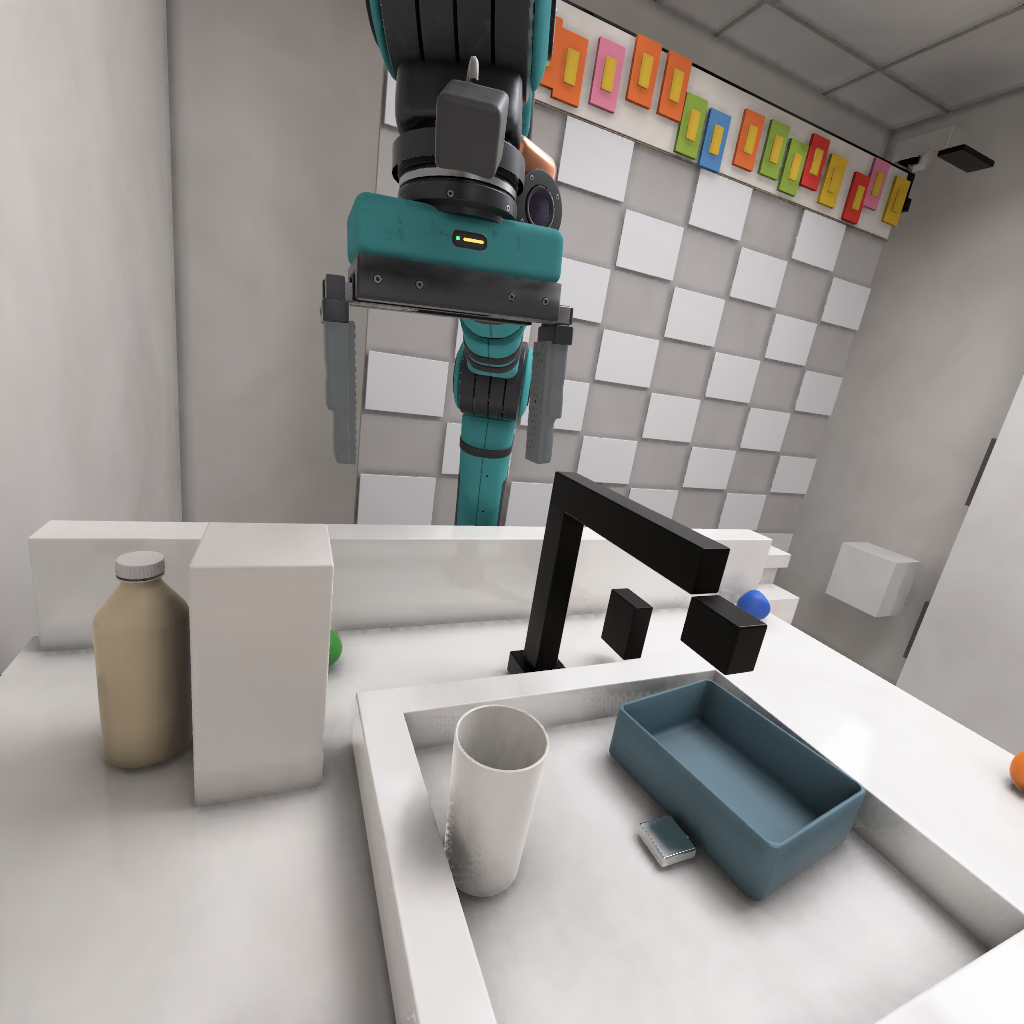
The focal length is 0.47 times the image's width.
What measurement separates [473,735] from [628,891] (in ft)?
0.564

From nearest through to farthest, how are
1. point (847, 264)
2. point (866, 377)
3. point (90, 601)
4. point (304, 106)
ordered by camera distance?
point (90, 601) < point (304, 106) < point (847, 264) < point (866, 377)

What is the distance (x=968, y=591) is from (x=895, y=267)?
1.563 metres

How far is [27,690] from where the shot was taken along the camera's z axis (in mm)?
525

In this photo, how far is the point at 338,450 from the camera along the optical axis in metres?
0.276

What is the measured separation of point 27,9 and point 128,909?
108.0 cm

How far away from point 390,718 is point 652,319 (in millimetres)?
1829

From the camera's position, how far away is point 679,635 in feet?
2.825

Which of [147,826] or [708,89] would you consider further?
[708,89]

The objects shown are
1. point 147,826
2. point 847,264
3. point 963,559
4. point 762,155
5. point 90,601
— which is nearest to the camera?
point 147,826

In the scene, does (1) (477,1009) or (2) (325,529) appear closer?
(1) (477,1009)

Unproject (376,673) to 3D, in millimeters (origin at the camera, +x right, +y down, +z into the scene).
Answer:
(-170, 203, 639)

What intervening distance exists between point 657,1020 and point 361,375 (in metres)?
1.909

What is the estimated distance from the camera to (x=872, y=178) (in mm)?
2078

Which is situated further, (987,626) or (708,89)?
(987,626)

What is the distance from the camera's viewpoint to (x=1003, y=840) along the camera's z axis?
1.728 feet

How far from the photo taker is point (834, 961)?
372 millimetres

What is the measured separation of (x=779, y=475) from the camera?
243.0cm

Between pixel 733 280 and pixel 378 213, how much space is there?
212.3cm

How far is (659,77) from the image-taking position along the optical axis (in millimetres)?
1642

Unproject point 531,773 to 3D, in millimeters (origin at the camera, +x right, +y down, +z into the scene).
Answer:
(13, 179, 349)

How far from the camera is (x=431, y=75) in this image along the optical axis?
24.4 centimetres

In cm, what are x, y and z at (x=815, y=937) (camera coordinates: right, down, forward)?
(23.0, 32.3, 38.7)
